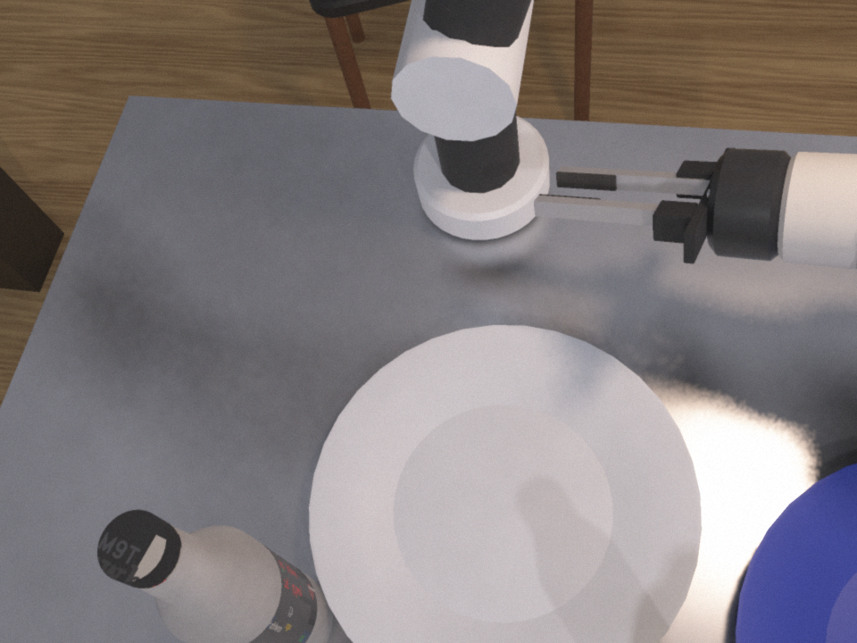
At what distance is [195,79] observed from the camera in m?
1.859

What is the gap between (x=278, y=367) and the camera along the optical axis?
2.143ft

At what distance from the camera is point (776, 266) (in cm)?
63.2

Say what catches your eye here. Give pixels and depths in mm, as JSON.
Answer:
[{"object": "plate", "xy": [505, 497], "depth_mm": 581}]

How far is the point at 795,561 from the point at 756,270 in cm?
21.0

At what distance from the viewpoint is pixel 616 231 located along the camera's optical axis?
66.4 centimetres

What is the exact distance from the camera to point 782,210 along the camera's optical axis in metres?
0.462

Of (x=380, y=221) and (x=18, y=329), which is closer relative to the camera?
(x=380, y=221)

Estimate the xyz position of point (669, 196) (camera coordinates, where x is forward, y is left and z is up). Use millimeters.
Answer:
(670, -185, 96)

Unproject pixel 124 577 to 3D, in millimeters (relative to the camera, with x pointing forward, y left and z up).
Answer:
(360, 125, -105)

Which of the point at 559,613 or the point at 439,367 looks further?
the point at 439,367

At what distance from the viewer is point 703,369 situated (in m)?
0.606

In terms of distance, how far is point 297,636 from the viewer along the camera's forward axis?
506mm

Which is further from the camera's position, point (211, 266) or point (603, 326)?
point (211, 266)

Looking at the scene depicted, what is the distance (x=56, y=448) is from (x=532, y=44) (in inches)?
54.64

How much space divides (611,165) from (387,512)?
32.1 centimetres

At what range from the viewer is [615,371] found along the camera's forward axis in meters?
0.592

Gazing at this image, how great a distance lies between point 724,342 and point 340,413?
27.3 cm
